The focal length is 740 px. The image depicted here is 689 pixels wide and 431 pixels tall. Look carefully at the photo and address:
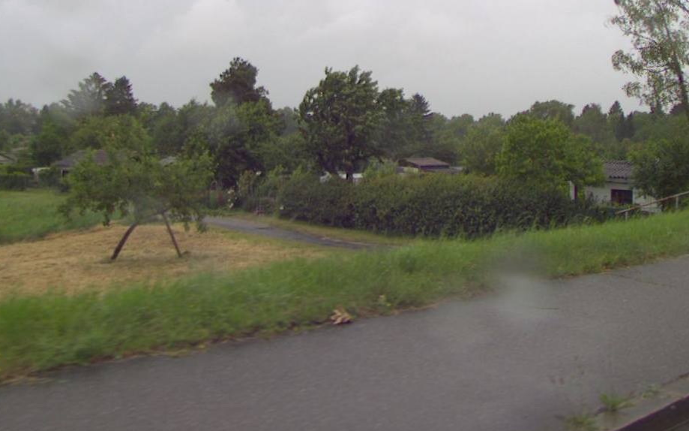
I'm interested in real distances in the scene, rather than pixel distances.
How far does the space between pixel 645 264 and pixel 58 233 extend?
25753mm

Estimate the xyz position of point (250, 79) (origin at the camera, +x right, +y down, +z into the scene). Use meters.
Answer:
(-8.91, -12.38, 69.63)

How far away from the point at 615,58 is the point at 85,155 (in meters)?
23.3

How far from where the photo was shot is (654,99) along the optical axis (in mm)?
31219

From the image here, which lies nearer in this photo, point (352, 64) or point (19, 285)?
point (19, 285)

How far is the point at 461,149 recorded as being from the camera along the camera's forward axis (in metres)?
30.3

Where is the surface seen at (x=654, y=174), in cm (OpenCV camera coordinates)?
(1100, -144, 2684)

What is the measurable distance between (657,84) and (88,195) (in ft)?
83.3

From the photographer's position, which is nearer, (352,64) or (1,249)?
(1,249)

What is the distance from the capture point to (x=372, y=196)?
2827 cm

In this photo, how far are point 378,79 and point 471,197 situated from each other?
10.7m

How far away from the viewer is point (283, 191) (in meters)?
32.8

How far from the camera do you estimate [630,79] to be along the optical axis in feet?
106

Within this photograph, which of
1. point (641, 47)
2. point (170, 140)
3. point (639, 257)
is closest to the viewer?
point (639, 257)

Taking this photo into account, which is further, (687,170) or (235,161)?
(235,161)

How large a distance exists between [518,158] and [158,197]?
443 inches

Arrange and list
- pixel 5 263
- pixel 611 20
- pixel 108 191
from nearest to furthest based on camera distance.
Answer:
pixel 108 191, pixel 5 263, pixel 611 20

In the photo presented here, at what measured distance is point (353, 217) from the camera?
2980 cm

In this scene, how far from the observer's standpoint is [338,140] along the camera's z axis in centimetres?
3231

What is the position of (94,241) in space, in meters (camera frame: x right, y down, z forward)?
(-8.58, 0.83, 25.37)

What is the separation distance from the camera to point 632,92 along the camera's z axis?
1270 inches

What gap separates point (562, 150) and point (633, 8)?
1127 cm

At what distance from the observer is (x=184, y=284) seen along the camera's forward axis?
1515 centimetres
